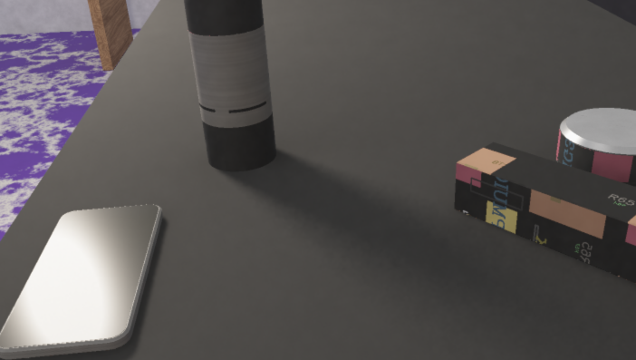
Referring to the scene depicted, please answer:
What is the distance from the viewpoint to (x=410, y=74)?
0.75 meters

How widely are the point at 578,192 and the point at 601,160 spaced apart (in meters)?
0.09

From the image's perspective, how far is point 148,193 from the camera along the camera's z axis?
0.53 m

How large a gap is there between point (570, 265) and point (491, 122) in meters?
0.23

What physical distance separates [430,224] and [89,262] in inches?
9.14

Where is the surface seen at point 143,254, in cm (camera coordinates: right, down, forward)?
(-11.5, 4.9, 43.9)

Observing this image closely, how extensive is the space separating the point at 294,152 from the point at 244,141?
5.6 cm

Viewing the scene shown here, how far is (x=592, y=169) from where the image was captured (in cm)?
49.4

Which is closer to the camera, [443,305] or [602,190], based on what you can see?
[443,305]

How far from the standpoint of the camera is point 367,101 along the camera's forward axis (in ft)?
2.25

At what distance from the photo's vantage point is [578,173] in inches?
17.27

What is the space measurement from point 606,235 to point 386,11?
69.0 cm

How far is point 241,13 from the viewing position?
0.50 meters

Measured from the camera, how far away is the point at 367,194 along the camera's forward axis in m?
0.51

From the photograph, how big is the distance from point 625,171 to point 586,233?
105mm

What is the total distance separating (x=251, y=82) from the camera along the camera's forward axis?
1.733 ft

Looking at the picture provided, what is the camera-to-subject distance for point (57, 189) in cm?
54.9

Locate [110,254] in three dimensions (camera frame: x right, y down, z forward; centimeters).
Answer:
(-13.7, 4.9, 44.1)

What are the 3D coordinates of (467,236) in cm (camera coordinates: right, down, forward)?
(10.2, 3.8, 45.1)
